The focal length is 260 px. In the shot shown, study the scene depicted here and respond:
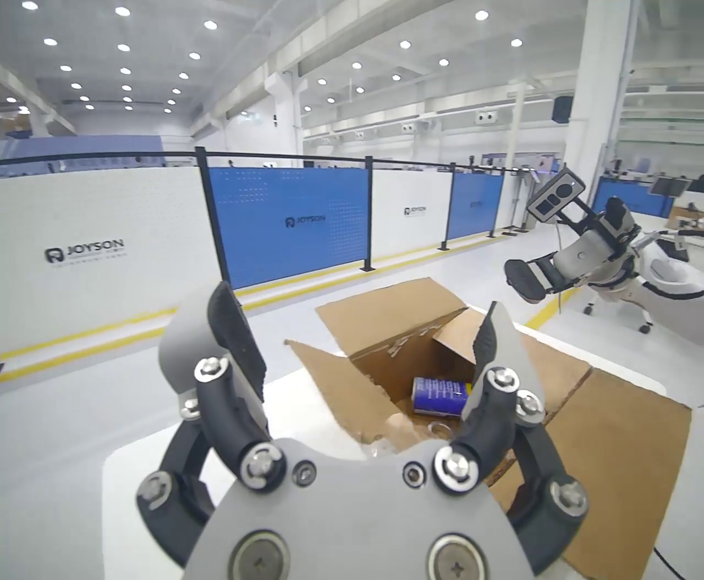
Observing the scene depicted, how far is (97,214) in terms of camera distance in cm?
146.9

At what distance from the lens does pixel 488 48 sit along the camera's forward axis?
251.77 inches

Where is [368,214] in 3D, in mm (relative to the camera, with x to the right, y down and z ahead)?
(115, -788, 2734)

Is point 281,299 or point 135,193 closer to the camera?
point 135,193

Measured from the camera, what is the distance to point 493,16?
5.633 m

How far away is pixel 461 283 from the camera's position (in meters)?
2.704

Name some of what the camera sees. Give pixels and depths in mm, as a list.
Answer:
- can [440,395]: 465 mm
- box [605,417]: 288 mm

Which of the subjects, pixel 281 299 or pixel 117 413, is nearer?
pixel 117 413

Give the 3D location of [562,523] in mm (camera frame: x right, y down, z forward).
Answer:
(52, 59, 60)

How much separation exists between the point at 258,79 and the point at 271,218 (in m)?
6.385

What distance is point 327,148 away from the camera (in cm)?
686.3

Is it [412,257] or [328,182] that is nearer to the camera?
[328,182]

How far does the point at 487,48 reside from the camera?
6.407m

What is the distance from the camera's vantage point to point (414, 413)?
19.74 inches

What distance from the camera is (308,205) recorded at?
7.557ft

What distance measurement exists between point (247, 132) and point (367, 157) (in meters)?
5.491

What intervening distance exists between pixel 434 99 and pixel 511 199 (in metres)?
4.732

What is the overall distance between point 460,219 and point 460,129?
5.038 m
